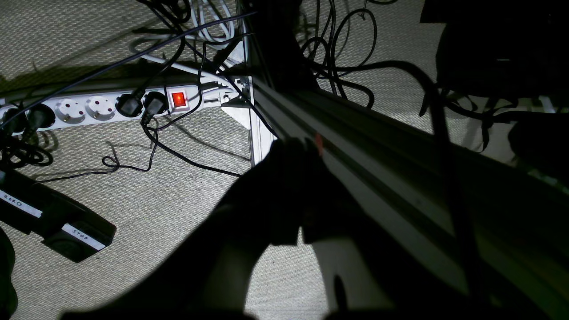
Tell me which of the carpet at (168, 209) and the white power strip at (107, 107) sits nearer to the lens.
The white power strip.
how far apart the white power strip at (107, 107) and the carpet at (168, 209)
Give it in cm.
Approximately 30.0 centimeters.
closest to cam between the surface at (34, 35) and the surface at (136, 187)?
The surface at (34, 35).
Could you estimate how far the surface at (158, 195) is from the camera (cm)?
Approximately 62.2 centimeters.
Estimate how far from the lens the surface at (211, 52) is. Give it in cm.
Approximately 48.3 centimeters.
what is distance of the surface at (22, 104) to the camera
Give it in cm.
Approximately 42.7 centimeters.
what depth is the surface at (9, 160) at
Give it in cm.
Approximately 47.9 centimeters.
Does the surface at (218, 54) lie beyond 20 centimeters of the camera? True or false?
True.
